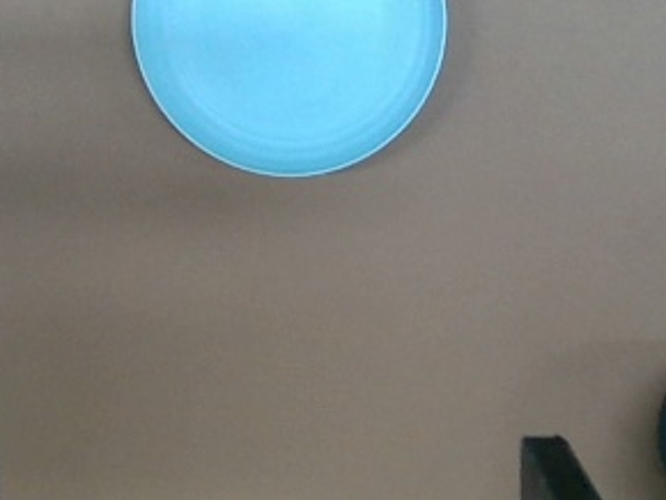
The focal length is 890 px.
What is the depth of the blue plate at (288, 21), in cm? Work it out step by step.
True size ≈ 20.4 cm
Edge pixels: (132, 20), (446, 20)
Size in pixels = 446 - 132 = 314 px
Distance = focal length × true size / size in pixels = 890 × 20.4 / 314 = 57.8 cm
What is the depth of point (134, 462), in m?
0.663
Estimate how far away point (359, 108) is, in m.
0.591
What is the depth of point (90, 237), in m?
0.625
